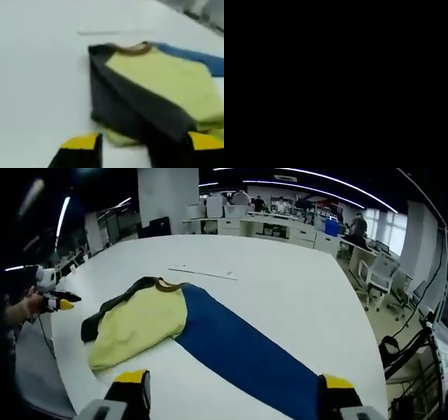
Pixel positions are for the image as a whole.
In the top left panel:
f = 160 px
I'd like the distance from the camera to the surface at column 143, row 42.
43.8 cm

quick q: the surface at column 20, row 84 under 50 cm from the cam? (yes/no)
yes

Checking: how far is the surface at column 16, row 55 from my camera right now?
31.9 cm

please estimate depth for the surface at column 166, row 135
18.6 cm

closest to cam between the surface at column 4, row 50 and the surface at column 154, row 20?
the surface at column 4, row 50

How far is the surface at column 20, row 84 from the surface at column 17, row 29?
25.4 cm

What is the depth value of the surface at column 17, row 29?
41.2 cm

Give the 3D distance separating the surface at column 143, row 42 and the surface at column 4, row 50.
37.2 cm

